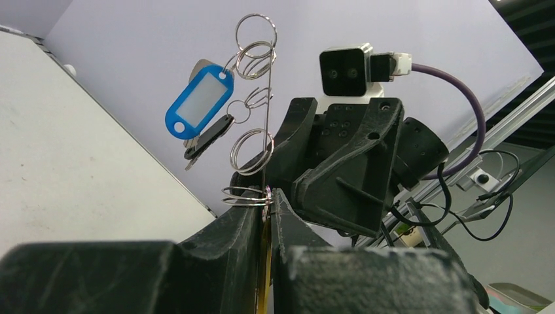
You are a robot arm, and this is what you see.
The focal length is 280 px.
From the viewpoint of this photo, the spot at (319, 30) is 723mm away.
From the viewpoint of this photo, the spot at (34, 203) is 395mm away.
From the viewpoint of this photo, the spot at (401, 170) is 269mm away.
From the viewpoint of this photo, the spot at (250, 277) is 95mm away.
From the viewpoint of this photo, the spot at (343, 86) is 249mm away.
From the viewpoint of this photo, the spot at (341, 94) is 253mm away.
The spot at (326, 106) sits 262mm from the camera.
